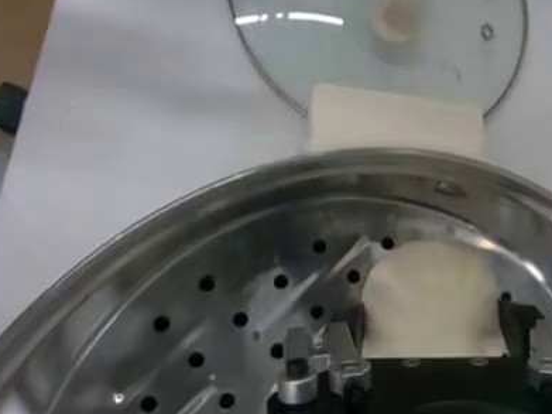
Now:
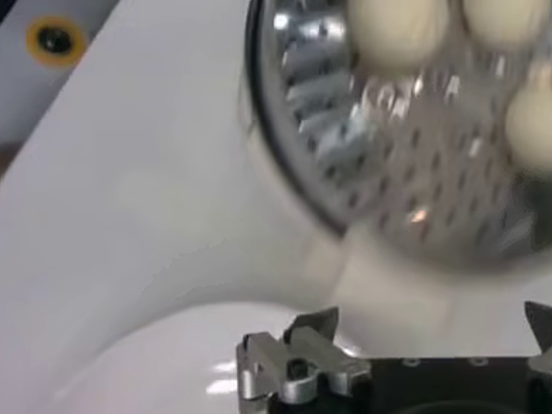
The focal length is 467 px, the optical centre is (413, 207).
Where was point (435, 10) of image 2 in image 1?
out of view
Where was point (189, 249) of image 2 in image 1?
out of view
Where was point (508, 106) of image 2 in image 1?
out of view
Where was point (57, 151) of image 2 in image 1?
out of view
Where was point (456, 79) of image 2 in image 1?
out of view
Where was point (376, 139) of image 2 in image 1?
out of view
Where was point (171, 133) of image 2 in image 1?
out of view
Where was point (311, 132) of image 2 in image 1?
out of view
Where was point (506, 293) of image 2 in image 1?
out of view
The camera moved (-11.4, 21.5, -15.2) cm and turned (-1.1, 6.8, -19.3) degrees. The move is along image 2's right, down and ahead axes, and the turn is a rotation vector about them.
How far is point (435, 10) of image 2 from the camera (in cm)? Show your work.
In image 1: out of view, so can't triangulate
Estimated depth ≈ 31.5 cm
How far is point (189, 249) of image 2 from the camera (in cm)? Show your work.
In image 1: out of view, so can't triangulate
Estimated depth ≈ 41.8 cm
